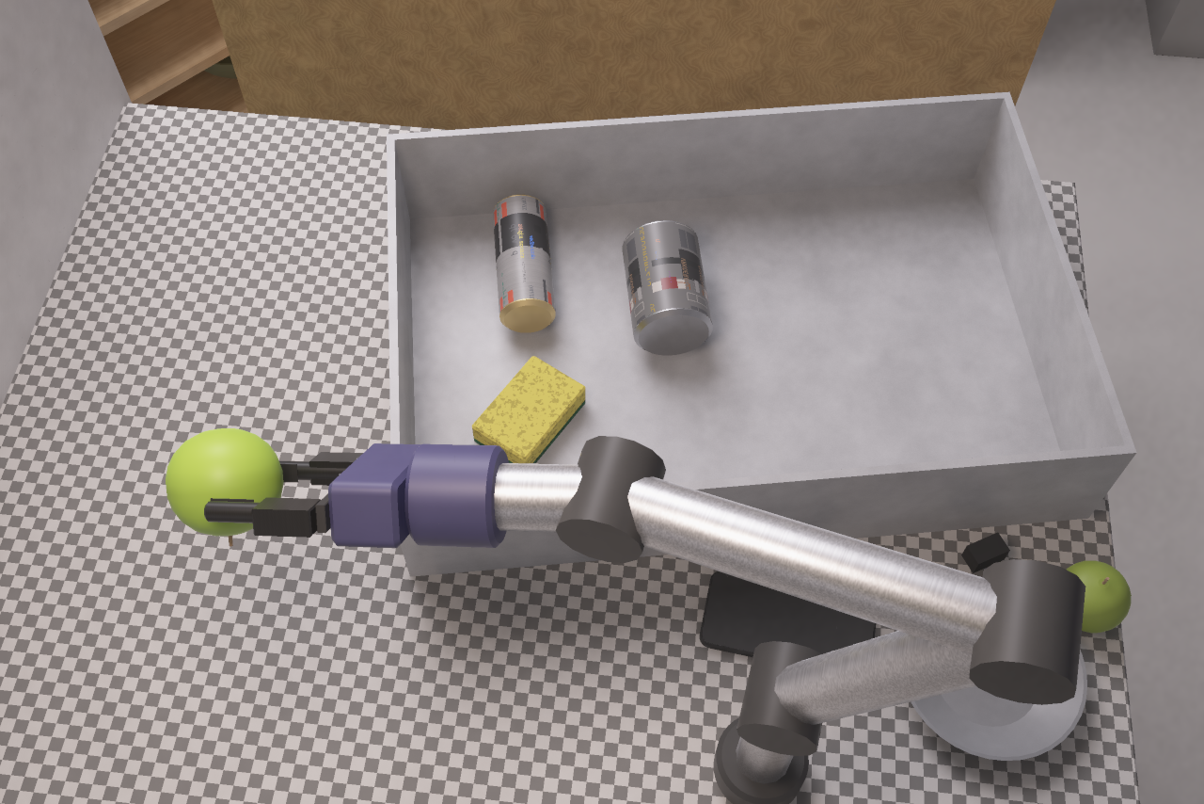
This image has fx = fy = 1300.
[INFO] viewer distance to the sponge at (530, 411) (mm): 1170
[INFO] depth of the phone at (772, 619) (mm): 1092
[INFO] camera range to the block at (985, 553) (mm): 1112
